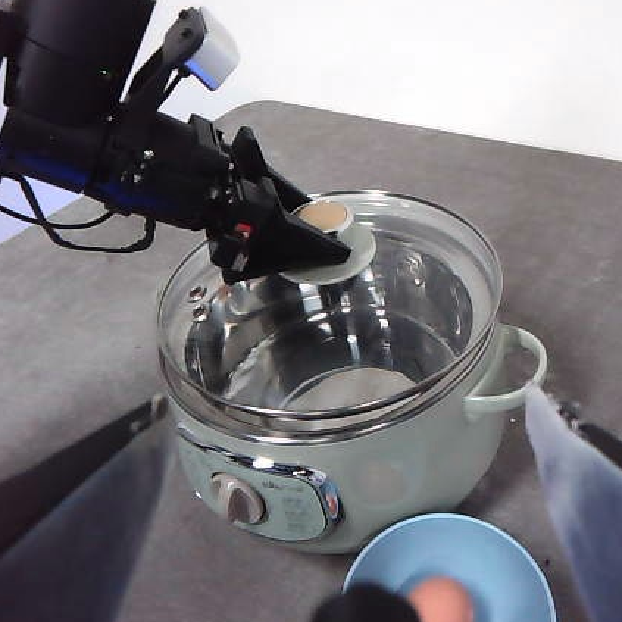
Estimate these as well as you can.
[request] Seen by the camera, which item is not farther right, the lid or the egg at pixel <440, 600>?
[reply] The lid
[request] To tow the lid over to the egg at pixel <440, 600>, which way should the robot drag it, right or left?
[reply] Right
[request] Scrolling through this picture from its lower end, which of the egg at pixel <440, 600> or the lid do you come across first?
[reply] The egg
